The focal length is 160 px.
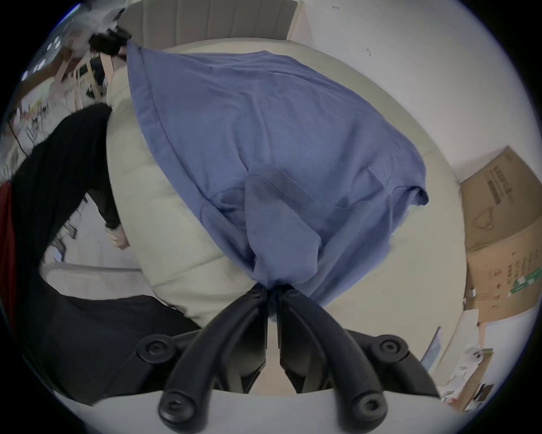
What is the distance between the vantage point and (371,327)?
0.137 metres

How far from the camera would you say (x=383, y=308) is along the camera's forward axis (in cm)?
14.8

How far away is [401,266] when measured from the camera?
17.6 cm

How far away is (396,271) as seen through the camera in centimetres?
17.0

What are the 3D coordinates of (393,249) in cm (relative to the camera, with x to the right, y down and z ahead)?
(17.5, 4.5, 18.1)

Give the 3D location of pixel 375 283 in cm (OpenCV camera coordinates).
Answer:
(12.7, 8.1, 15.9)

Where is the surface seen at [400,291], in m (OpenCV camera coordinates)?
(0.186, 0.106, 0.163)

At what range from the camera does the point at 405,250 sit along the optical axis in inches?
7.39

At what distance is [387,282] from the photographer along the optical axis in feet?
0.530

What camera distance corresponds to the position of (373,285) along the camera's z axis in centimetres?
15.7

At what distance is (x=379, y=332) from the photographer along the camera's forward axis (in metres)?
0.136

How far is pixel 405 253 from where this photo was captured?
0.609 ft
